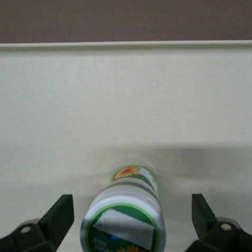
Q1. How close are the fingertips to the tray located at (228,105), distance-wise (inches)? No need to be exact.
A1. Approximately 5 in.

